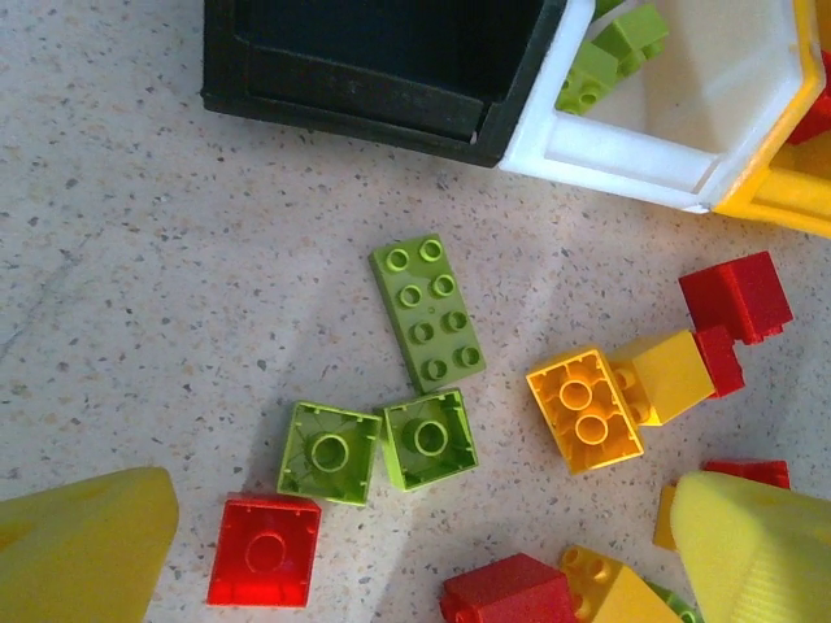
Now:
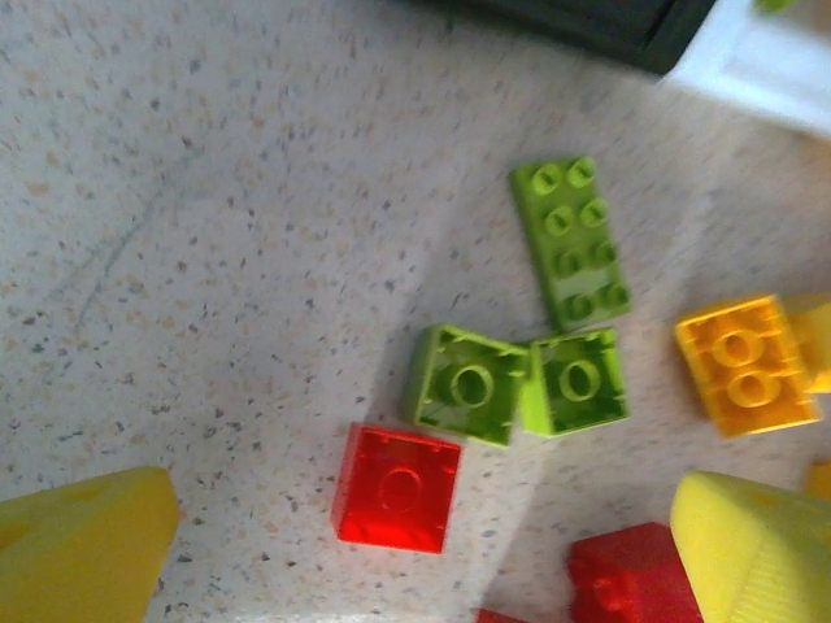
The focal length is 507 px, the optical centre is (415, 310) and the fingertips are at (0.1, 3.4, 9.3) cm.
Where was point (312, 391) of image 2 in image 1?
[191, 467]
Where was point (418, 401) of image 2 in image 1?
[280, 471]
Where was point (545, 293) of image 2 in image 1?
[406, 359]
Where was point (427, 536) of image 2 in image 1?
[293, 592]
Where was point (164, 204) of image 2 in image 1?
[45, 310]
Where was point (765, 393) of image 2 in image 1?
[604, 431]
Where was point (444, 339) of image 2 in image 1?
[304, 413]
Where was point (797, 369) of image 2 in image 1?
[625, 409]
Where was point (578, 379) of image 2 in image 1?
[432, 436]
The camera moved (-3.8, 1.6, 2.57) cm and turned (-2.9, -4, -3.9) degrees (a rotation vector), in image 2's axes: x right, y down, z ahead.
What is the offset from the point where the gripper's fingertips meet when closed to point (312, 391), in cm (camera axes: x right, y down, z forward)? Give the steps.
Same point in image 1: (191, 467)
Lens distortion: small
With the camera's turn undone = (191, 467) rotated by (2.9, 4, 3.9) degrees = (226, 422)
Shift in x = 226 - 312 = -86 px
Pixels from centre = 226 - 415 = -189 px
Depth = (focal length · move right - pixels from centre · move ahead) / shift = (507 · (-3.8) - (-189) · 2.57) / (-86) = (-1926.6 - (-485.73)) / (-86) = -1440.87 / (-86) = 16.8 cm
Right of the camera = (x - centre x) · depth / focal length = (312 - 415) · 16.8 / 507 = -3.4 cm
Down from the camera = (y - centre y) · depth / focal length = (391 - 310) · 16.8 / 507 = 2.7 cm
From the fingertips = (right, down, depth) - fingertips = (-3.4, 2.7, 16.8) - (0.1, 3.4, 9.3) = (-3.5, -0.7, 7.5) cm
Would the fingertips close on that exact spot? no
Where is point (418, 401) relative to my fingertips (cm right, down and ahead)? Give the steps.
Same point in image 1: (280, 471)
Lens distortion: small
With the camera's turn undone = (280, 471) rotated by (2.9, 4, 3.9) degrees = (309, 433)
Shift in x = 309 - 418 = -109 px
Pixels from centre = 309 - 415 = -106 px
Depth = (focal length · move right - pixels from centre · move ahead) / shift = (507 · (-3.8) - (-106) · 2.57) / (-109) = (-1926.6 - (-272.42)) / (-109) = -1654.18 / (-109) = 15.2 cm
Right of the camera = (x - centre x) · depth / focal length = (418 - 415) · 15.2 / 507 = 0.1 cm
Down from the camera = (y - centre y) · depth / focal length = (401 - 310) · 15.2 / 507 = 2.7 cm
From the fingertips = (right, down, depth) - fingertips = (0.1, 2.7, 15.2) - (0.1, 3.4, 9.3) = (0.0, -0.7, 5.9) cm
Would the fingertips close on that exact spot? no
